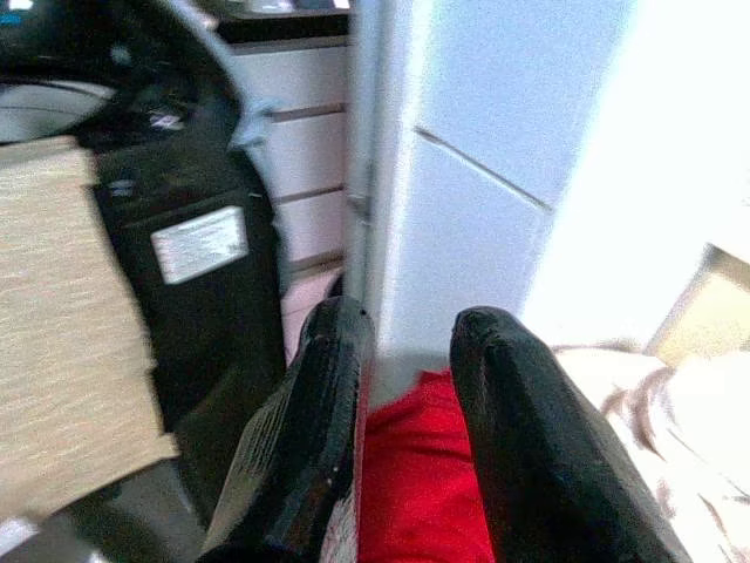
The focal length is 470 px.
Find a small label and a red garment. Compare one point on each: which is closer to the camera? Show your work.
Small label: at (193, 246), depth ≈ 37.2 cm
Red garment: at (423, 515), depth ≈ 21.4 cm
Depths: 21.4 < 37.2
Closer to the camera: red garment
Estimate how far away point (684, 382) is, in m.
0.301
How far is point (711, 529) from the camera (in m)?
0.258
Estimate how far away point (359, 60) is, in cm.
32.2
